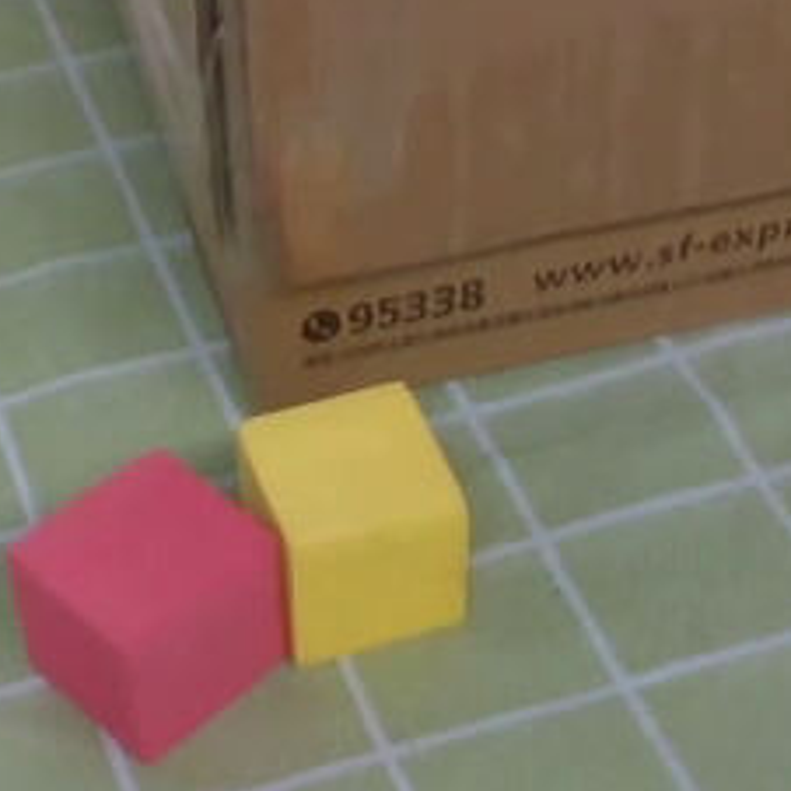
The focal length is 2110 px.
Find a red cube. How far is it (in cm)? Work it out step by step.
Location: (148, 586)
Opposite edges: (73, 500), (234, 699)
Apparent size = √((234 − 73)² + (699 − 500)²) = 256 px
Real size ≈ 5.0 cm
Distance from the camera = focal length × real size / apparent size = 2110 × 5.0 / 256 = 41.2 cm
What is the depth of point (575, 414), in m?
0.464
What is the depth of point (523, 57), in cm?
40.0
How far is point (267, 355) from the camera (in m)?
0.450
